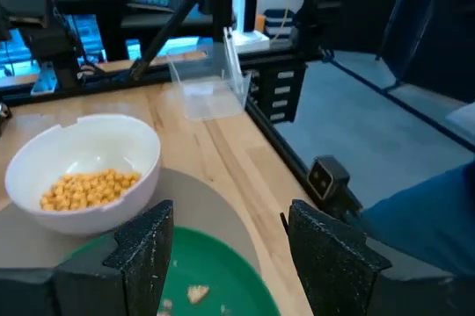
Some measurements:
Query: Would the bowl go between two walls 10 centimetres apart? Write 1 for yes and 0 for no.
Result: 0
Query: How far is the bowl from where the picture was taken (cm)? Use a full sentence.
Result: The scene depth at the bowl is 42.4 centimetres.
